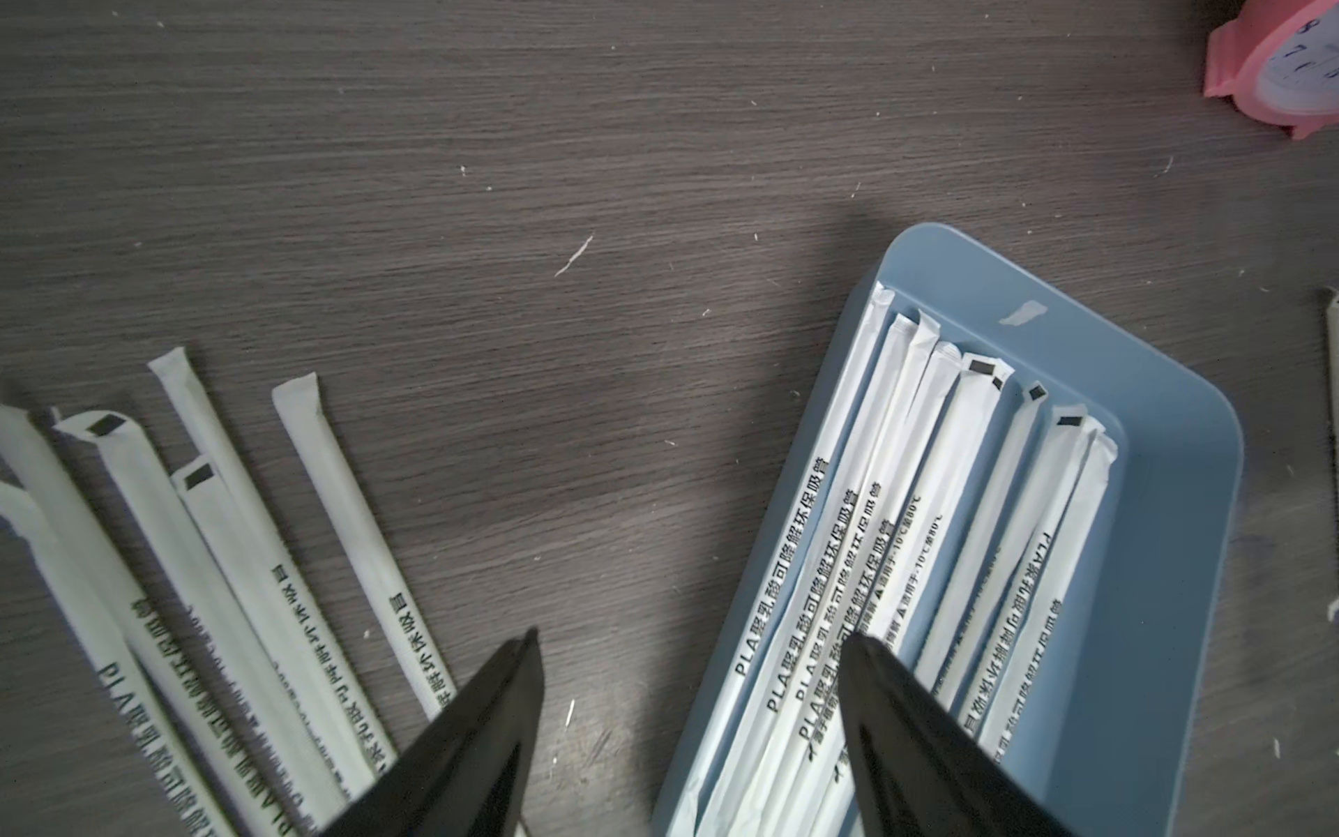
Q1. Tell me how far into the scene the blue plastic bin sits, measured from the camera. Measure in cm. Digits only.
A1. 20.3

